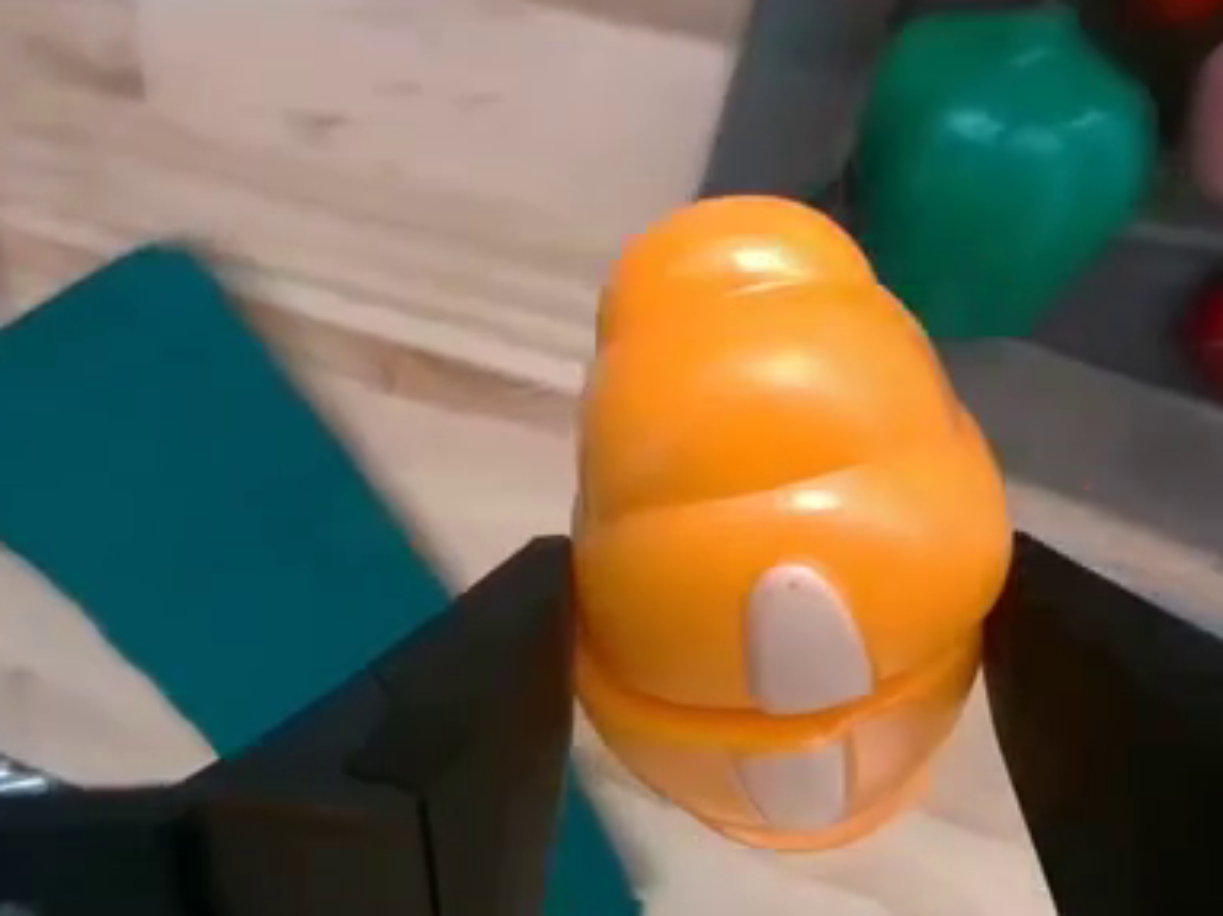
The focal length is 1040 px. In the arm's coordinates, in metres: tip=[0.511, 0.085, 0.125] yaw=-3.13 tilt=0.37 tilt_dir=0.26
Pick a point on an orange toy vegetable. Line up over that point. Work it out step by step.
Orange toy vegetable: at (785, 510)
Going straight down, the gripper lands at: (795, 581)
Offset right in the picture ≈ 0.003 m
Offset up in the picture ≈ 0.018 m
Picture right, in the arm's axes = (cos(yaw), sin(yaw)) = (cos(-3.13), sin(-3.13)) = (-1.000, -0.012)
Picture up, in the arm's axes = (-sin(yaw), cos(yaw)) = (0.012, -1.000)
Move = offset right × picture right + offset up × picture up = 0.003 × (-1.000, -0.012) + 0.018 × (0.012, -1.000) = (-0.003, -0.018) m
New position = tip + move = (0.511, 0.085) + (-0.003, -0.018) = (0.508, 0.067) m
Length of the move = √((-0.003)² + (-0.018)²) = 0.018 m
Lined up before the move (within 0.02 m)? 0.018 < 0.02, so yes
